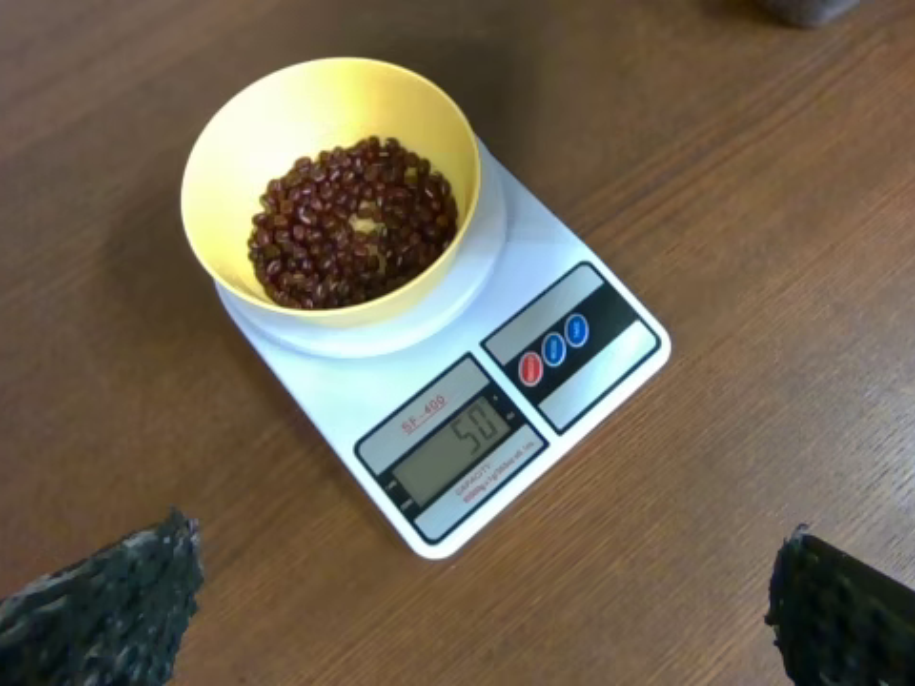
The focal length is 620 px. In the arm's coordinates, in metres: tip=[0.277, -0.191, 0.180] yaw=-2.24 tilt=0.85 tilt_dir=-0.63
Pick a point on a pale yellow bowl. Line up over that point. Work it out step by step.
Pale yellow bowl: pixel (332, 181)
Going straight down, the gripper lands at: (507, 586)
Gap right in the picture ~ -0.082 m
Gap up in the picture ~ 0.175 m
Picture right, in the arm's axes = (cos(yaw), sin(yaw)) = (cos(-2.24), sin(-2.24)) = (-0.620, -0.784)
Picture up, in the arm's axes = (-sin(yaw), cos(yaw)) = (0.784, -0.620)
Move = gap right * picture right + gap up * picture up = -0.082 * (-0.620, -0.784) + 0.175 * (0.784, -0.620) = (0.188, -0.044) m
Goal = tip + move = (0.277, -0.191) + (0.188, -0.044) = (0.465, -0.235) m
Length of the move = sqrt(0.188**2 + (-0.044)**2) = 0.193 m
Lined up before moving (within 0.02 m)? 0.193 >= 0.02, so no
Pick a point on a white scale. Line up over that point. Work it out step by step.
White scale: pixel (513, 412)
Going straight down, the gripper lands at: (507, 586)
Gap right in the picture ~ 0.002 m
Gap up in the picture ~ 0.073 m
Picture right, in the arm's axes = (cos(yaw), sin(yaw)) = (cos(-2.24), sin(-2.24)) = (-0.620, -0.784)
Picture up, in the arm's axes = (-sin(yaw), cos(yaw)) = (0.784, -0.620)
Move = gap right * picture right + gap up * picture up = 0.002 * (-0.620, -0.784) + 0.073 * (0.784, -0.620) = (0.056, -0.047) m
Goal = tip + move = (0.277, -0.191) + (0.056, -0.047) = (0.333, -0.238) m
Length of the move = sqrt(0.056**2 + (-0.047)**2) = 0.073 m
Lined up before moving (within 0.02 m)? 0.073 >= 0.02, so no
